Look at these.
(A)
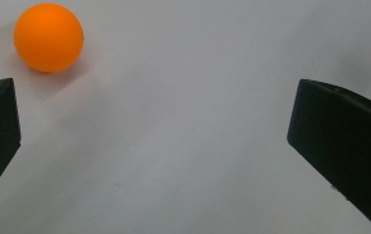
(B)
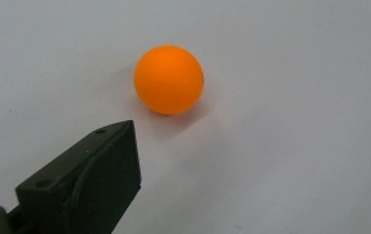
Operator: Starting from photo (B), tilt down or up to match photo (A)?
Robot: Down
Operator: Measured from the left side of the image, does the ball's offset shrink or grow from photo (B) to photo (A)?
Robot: Shrink
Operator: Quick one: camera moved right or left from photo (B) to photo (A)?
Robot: Right
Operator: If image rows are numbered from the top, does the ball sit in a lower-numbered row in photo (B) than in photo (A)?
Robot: No
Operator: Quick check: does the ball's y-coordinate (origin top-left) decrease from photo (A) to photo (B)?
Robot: No
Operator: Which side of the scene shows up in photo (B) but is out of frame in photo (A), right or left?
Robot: Left
